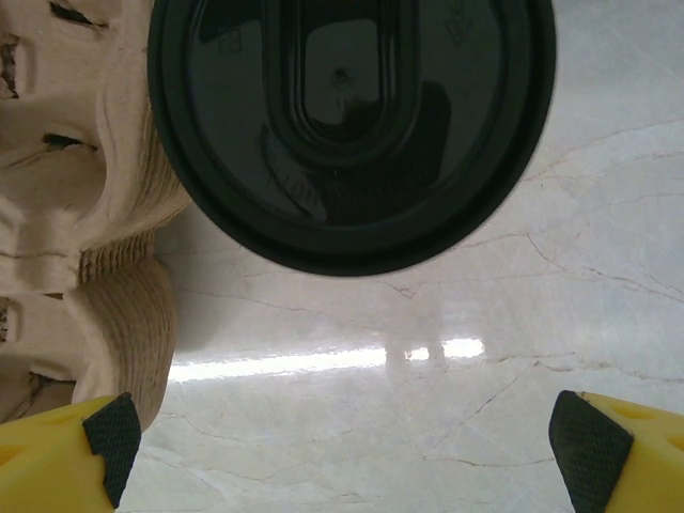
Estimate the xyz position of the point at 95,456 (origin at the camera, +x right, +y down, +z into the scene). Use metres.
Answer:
(-0.046, 0.038, 0.079)

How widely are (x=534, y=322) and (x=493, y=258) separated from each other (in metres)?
0.041

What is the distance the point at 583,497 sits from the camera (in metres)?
0.083

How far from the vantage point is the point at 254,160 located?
0.287 feet

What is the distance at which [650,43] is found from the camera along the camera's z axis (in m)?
0.179

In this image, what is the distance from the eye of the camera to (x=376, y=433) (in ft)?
0.788

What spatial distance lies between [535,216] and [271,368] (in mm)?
159

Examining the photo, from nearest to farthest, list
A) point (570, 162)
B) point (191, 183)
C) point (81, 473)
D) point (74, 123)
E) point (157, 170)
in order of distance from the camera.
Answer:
point (81, 473) → point (191, 183) → point (157, 170) → point (74, 123) → point (570, 162)

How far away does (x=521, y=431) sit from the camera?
0.760ft

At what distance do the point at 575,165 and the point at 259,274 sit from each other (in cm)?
16.3

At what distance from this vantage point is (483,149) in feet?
0.272

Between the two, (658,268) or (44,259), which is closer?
(44,259)

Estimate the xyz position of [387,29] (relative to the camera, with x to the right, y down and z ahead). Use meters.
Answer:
(0.010, -0.044, 0.079)

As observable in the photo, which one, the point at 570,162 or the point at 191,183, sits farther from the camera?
the point at 570,162

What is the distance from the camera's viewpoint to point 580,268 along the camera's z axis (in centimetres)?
20.6

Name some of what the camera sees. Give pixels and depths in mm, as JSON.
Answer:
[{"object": "coffee cup", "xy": [353, 118], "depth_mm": 84}]

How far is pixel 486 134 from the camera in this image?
0.082 m

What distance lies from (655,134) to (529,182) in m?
0.057
